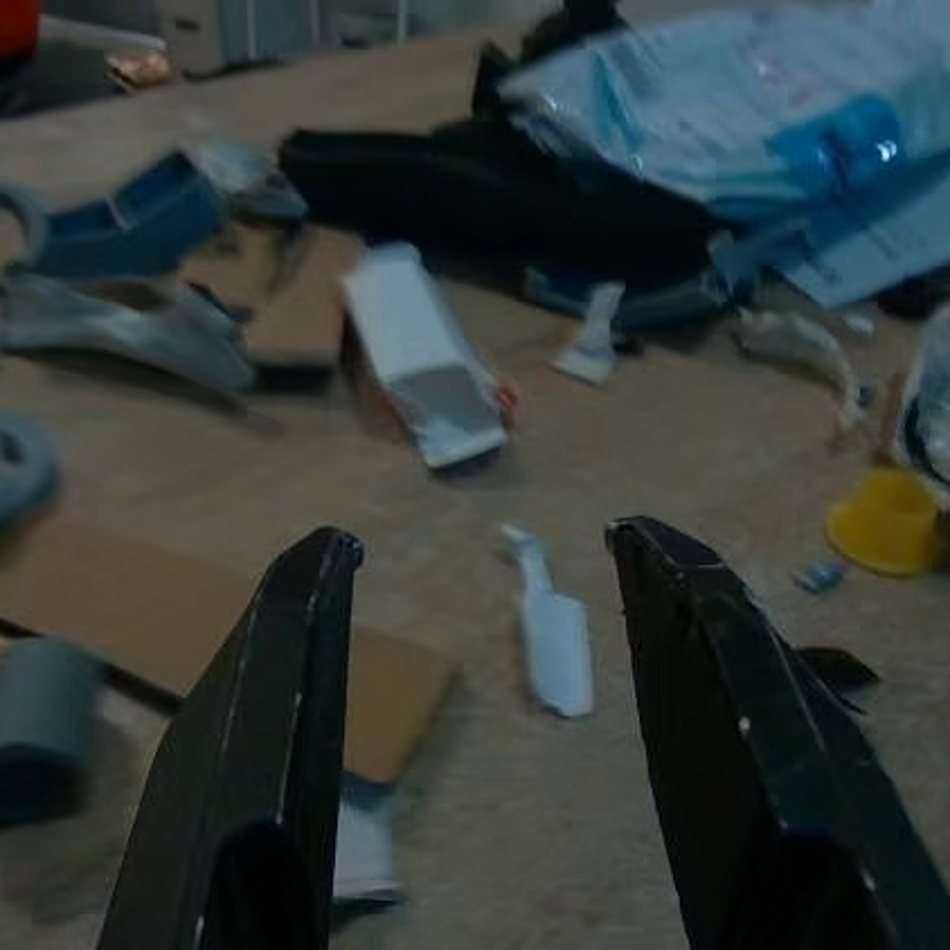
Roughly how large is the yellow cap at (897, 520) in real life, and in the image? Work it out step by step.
Actual size ≈ 3.2 cm
Edge pixels: (855, 563), (930, 488)
Size in pixels = √((930 − 855)² + (563 − 488)²) = 106 px
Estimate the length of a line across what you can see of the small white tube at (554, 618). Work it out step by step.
Actual size ≈ 1.9 cm
Edge pixels: (521, 625), (586, 613)
Size in pixels = √((586 − 521)² + (625 − 613)²) = 66 px
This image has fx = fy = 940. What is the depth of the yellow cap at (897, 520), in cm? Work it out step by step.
Distance = focal length × actual size ÷ size in pixels = 940 × 3.2 ÷ 106 = 28.4 cm
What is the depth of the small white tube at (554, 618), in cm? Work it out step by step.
Distance = focal length × actual size ÷ size in pixels = 940 × 1.9 ÷ 66 = 27.1 cm
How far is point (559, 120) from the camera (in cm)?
43.5
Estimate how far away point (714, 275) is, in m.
0.375
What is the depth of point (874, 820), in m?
0.065
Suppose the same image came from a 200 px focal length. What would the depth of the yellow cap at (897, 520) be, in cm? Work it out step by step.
Distance = focal length × actual size ÷ size in pixels = 200 × 3.2 ÷ 106 = 6.0 cm
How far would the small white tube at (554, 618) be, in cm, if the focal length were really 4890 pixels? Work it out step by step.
Distance = focal length × actual size ÷ size in pixels = 4890 × 1.9 ÷ 66 = 140.8 cm
